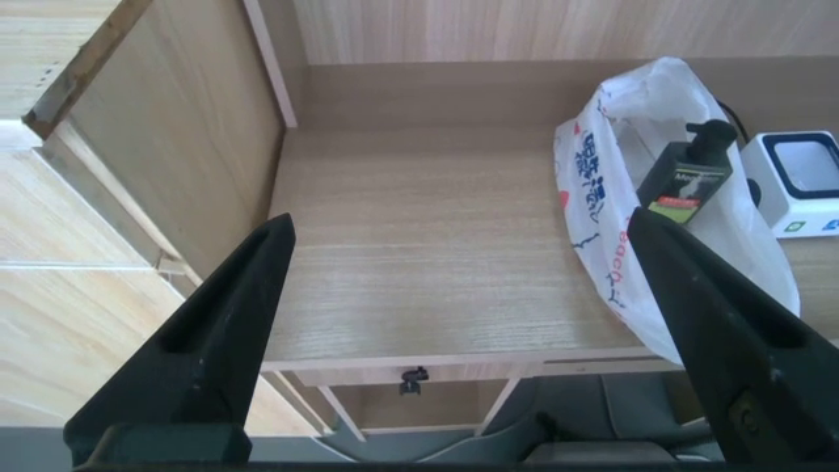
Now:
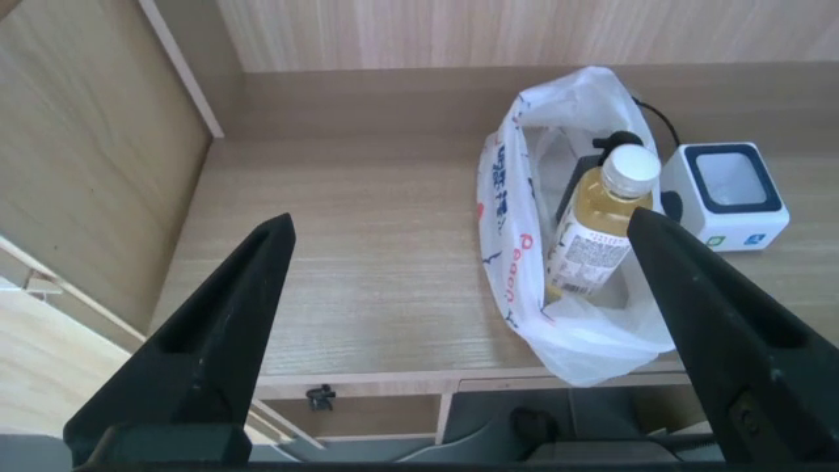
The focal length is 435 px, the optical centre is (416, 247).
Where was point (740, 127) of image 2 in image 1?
[800, 119]
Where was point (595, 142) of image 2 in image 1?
[689, 127]
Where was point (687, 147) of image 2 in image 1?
[764, 136]
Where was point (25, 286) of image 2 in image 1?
[157, 266]
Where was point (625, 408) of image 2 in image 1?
[662, 397]
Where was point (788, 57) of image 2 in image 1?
out of view
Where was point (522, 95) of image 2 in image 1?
[603, 85]
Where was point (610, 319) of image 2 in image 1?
hidden
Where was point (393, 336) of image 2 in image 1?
[491, 318]
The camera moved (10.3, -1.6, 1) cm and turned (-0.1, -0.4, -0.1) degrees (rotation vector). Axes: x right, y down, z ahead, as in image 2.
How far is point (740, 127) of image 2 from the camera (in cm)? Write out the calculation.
In image 1: (800, 119)
Lens distortion: small
Without the rotation = (800, 119) rotated by (0.1, 0.4, 0.1) degrees = (806, 118)
Parallax in x = 806 - 740 = 66 px
Pixels from centre = 806 - 416 = 390 px
Depth = (focal length · move right - pixels from centre · move ahead) / parallax = (435 · 10.3 - 390 · 1) / 66 = (4480.5 - 390) / 66 = 4090.5 / 66 = 62.0 cm
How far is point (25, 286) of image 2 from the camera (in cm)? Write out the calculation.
In image 1: (157, 266)
Lens distortion: small
Without the rotation = (157, 266) rotated by (0.1, 0.4, 0.1) degrees = (161, 265)
Parallax in x = 161 - 25 = 136 px
Pixels from centre = 161 - 416 = -255 px
Depth = (focal length · move right - pixels from centre · move ahead) / parallax = (435 · 10.3 - (-255) · 1) / 136 = (4480.5 - (-255)) / 136 = 4735.5 / 136 = 34.8 cm
